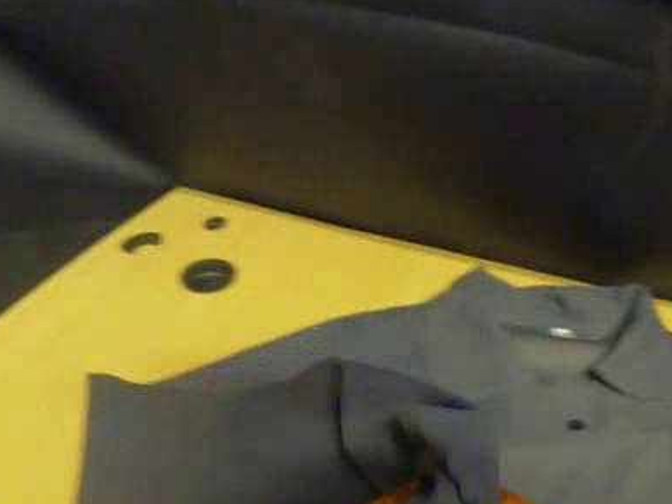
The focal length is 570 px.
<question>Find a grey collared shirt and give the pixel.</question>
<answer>(626, 439)</answer>
